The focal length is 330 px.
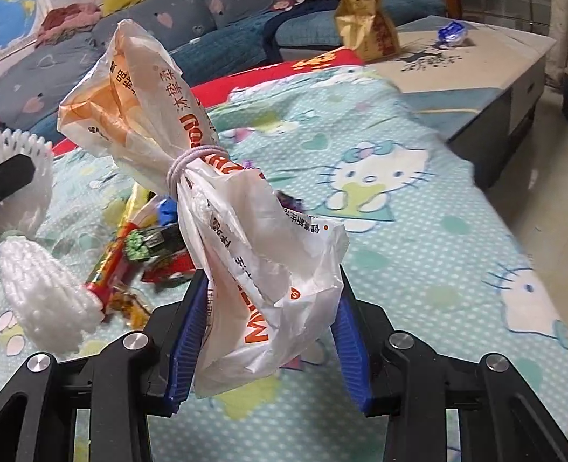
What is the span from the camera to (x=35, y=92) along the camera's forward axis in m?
1.754

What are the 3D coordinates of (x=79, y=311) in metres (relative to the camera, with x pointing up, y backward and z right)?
(-0.032, -0.104, -0.075)

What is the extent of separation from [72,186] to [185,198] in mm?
447

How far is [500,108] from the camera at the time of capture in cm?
70.7

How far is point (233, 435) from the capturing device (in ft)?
0.525

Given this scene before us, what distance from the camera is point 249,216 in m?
0.111

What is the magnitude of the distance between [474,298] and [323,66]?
0.503 m

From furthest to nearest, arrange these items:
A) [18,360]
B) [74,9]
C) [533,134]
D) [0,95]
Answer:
1. [74,9]
2. [0,95]
3. [533,134]
4. [18,360]

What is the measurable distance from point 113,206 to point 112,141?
235 millimetres

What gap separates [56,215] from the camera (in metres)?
0.397

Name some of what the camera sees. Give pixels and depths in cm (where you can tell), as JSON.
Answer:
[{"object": "gold bag", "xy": [364, 25], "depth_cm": 85.2}, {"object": "low table", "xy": [479, 62], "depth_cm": 79.5}, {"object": "white plastic bag", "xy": [210, 192], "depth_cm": 11.3}, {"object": "foam net", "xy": [40, 294]}]

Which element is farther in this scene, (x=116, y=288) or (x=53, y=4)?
(x=53, y=4)

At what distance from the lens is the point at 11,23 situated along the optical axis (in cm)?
158.8

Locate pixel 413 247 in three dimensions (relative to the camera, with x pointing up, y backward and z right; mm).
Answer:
(-13, -227, 93)

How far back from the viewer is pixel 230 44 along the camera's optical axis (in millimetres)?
1909

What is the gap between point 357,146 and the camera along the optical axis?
320mm

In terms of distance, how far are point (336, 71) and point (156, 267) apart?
40.9cm

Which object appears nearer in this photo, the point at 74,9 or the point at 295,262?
the point at 295,262
